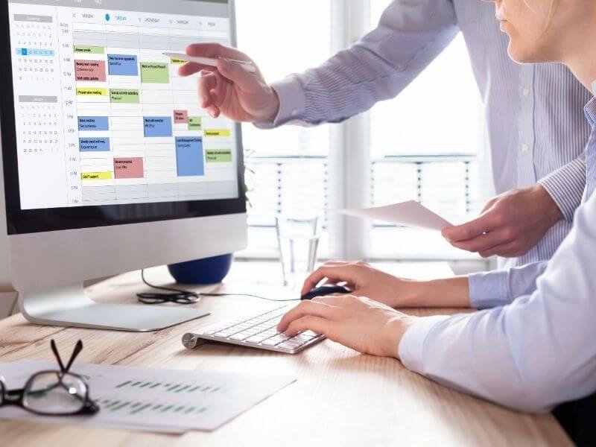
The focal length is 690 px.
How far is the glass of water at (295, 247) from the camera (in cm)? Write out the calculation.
Opposite edges: (294, 217), (295, 285)
Physical span ≈ 16.5 cm
Span in pixels = √((295 - 294)² + (285 - 217)²) = 68 px
Distance = focal length · physical span / span in pixels = 690 · 16.5 / 68 = 167.4 cm
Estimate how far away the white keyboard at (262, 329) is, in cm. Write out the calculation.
Opposite edges: (182, 342), (324, 337)
Physical span ≈ 21.5 cm
Span in pixels = √((324 - 182)² + (342 - 337)²) = 142 px
Distance = focal length · physical span / span in pixels = 690 · 21.5 / 142 = 104.5 cm
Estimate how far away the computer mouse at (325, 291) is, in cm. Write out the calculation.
Opposite edges: (300, 297), (349, 289)
Physical span ≈ 9.5 cm
Span in pixels = √((349 - 300)² + (297 - 289)²) = 50 px
Distance = focal length · physical span / span in pixels = 690 · 9.5 / 50 = 131.1 cm
